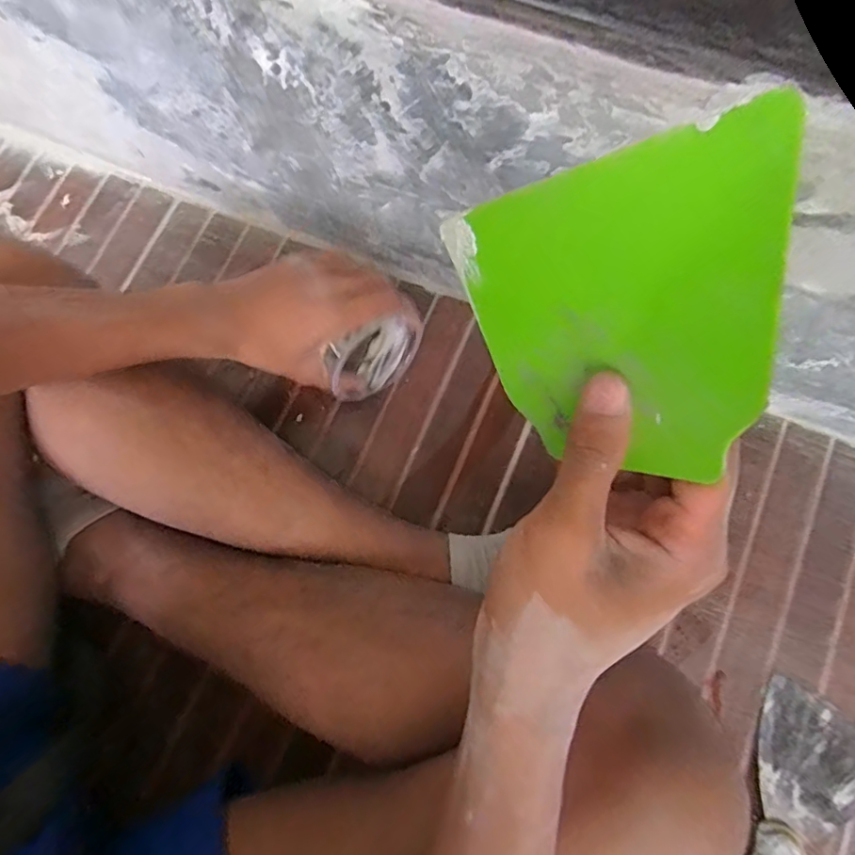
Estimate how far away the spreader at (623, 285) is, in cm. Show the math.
Opposite edges: (680, 126), (680, 481)
Physical span ~ 11.9 cm
Span in pixels = 481 - 126 = 355 px
Focal length ~ 530 px
Depth = focal length * physical span / span in pixels = 530 * 11.9 / 355 = 17.8 cm
